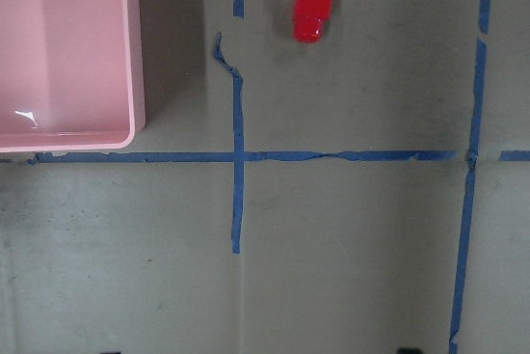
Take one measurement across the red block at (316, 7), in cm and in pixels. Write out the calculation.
True size: about 3.3 cm
Opposite edges: (294, 5), (330, 9)
Size in the image = sqrt((330 - 294)^2 + (9 - 5)^2) = 36 px
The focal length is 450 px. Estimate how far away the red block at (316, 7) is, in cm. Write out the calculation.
Depth = focal length * true size / size in the image = 450 * 3.3 / 36 = 41.2 cm
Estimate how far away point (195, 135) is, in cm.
45.2
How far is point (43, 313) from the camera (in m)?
0.487
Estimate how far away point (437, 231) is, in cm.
46.9
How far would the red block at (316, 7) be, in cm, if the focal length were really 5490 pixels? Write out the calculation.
Depth = focal length * true size / size in the image = 5490 * 3.3 / 36 = 503.2 cm
